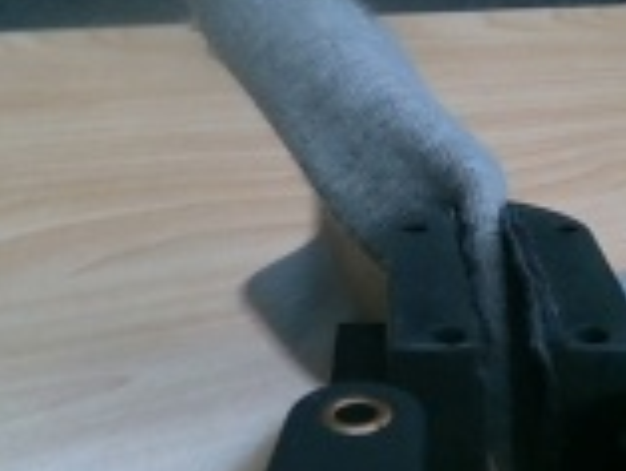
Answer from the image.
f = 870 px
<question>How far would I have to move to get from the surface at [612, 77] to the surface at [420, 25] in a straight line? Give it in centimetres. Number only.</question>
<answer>10.9</answer>
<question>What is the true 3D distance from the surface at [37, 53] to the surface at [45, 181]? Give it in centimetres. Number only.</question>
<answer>7.2</answer>
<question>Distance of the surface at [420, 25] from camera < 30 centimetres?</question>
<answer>Nope.</answer>
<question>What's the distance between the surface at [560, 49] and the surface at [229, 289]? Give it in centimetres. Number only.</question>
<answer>24.5</answer>
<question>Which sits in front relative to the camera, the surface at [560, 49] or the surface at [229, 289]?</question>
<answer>surface at [229, 289]</answer>
